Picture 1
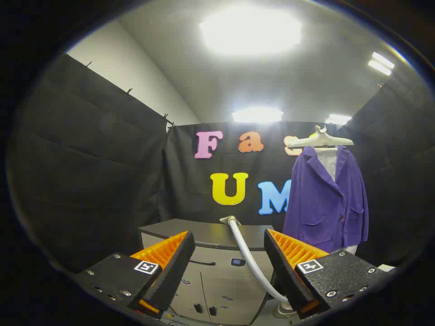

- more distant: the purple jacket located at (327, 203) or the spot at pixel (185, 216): the spot at pixel (185, 216)
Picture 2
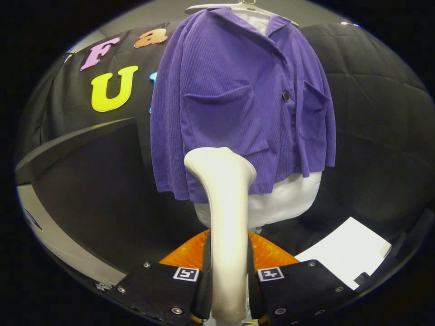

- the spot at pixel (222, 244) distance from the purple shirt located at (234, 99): 24 cm
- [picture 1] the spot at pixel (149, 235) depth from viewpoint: 47 cm
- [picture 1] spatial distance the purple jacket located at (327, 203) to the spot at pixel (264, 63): 209 cm
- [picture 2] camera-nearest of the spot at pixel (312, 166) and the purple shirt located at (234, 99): the purple shirt located at (234, 99)
